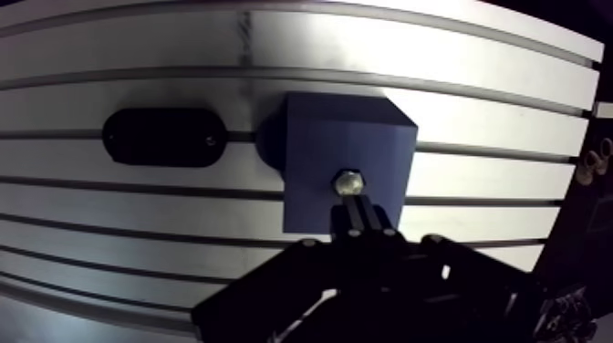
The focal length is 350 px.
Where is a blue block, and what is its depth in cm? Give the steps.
Position in the image: (352, 132)
Edge pixels: (285, 162), (410, 165)
Size in the image = sqrt((410 - 285)**2 + (165 - 162)**2) = 125 px
Physical size ~ 7.3 cm
Depth = focal length * physical size / size in the image = 350 * 7.3 / 125 = 20.4 cm
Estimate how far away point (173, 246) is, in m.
0.311
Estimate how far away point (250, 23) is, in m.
0.227
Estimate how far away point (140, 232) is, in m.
0.311
